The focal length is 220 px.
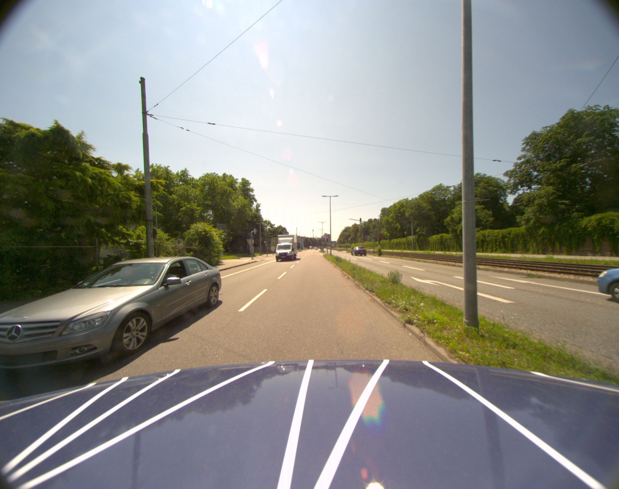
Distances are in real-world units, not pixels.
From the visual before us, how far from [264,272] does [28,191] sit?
1084cm

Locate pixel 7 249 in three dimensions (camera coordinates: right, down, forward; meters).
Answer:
(-9.16, 0.17, 6.83)

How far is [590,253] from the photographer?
18.2 m

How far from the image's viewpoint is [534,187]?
25926mm

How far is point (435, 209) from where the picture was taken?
5022cm

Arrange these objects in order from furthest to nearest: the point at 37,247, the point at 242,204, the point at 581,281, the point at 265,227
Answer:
the point at 265,227 > the point at 242,204 > the point at 581,281 > the point at 37,247

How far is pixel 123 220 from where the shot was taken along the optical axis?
38.0 ft

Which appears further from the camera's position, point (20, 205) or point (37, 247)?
point (37, 247)

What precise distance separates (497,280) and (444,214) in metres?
42.8

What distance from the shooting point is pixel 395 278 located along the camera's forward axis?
7.87m

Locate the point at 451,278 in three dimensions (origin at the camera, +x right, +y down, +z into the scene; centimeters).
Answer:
(663, 159, 1034)

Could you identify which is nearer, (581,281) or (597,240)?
(581,281)

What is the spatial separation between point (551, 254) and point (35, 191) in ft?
115

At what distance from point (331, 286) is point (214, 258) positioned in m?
15.9

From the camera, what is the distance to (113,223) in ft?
35.3

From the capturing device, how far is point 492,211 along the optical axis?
36.2 metres

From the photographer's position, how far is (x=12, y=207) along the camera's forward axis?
24.4 ft

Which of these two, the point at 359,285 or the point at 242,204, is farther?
the point at 242,204

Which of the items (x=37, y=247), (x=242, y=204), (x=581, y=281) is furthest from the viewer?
(x=242, y=204)

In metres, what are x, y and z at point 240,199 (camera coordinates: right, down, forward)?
(-17.47, -11.25, 56.62)

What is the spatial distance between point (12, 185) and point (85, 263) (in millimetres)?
3391

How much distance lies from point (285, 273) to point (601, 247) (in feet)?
82.1

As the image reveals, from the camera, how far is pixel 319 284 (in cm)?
968
